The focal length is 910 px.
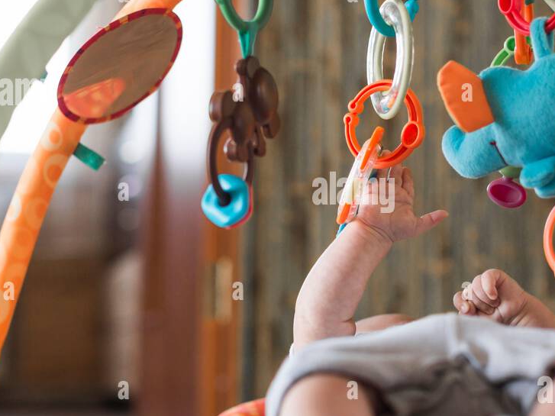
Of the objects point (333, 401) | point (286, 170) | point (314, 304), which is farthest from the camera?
point (286, 170)

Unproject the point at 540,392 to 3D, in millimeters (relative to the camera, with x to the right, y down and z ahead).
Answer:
(154, 108, 522)

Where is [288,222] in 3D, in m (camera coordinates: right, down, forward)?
(0.03, 0.03, 2.12)

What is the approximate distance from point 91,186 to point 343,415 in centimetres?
319

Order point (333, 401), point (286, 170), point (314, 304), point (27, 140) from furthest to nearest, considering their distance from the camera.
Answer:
1. point (27, 140)
2. point (286, 170)
3. point (314, 304)
4. point (333, 401)

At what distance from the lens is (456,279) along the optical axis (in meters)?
2.19

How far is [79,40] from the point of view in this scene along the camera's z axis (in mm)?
3200

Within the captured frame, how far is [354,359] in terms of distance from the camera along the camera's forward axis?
52 cm

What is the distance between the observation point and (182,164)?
2350 millimetres

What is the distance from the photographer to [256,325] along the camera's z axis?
209 centimetres

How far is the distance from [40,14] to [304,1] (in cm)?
169

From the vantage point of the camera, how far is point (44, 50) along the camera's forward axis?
0.55 m

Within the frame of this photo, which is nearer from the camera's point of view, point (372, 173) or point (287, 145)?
point (372, 173)

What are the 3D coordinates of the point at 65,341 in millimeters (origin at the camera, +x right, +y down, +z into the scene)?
(-795, 503, 3500)

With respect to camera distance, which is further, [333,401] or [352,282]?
[352,282]

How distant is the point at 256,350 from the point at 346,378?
1.58 metres

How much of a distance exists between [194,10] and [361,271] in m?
1.77

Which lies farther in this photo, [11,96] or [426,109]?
[426,109]

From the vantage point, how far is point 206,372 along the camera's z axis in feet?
6.87

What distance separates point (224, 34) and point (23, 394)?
1855mm

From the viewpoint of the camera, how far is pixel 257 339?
2085 millimetres

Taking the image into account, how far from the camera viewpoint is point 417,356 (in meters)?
0.55
